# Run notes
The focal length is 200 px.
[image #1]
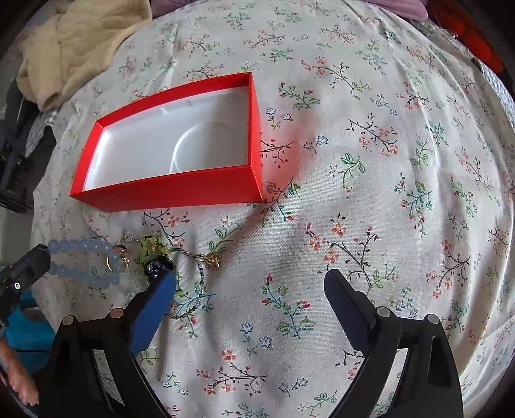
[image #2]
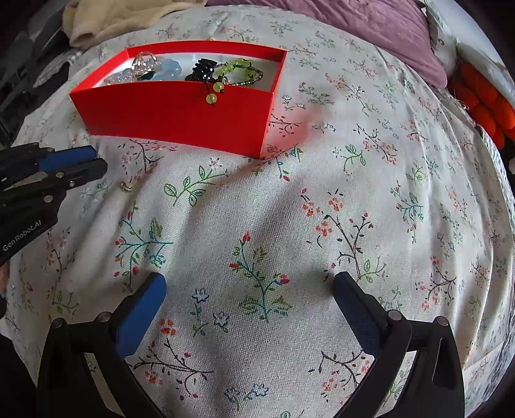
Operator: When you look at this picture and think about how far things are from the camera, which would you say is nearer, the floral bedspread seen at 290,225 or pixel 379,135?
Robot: floral bedspread seen at 290,225
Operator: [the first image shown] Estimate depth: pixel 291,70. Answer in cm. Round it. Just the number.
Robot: 18
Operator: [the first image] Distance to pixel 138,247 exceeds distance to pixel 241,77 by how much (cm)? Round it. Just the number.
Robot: 4
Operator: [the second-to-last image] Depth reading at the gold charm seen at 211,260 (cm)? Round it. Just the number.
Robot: 16
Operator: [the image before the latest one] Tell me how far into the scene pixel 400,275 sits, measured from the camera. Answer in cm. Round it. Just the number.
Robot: 12
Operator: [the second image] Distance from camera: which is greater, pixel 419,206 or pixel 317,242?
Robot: pixel 419,206
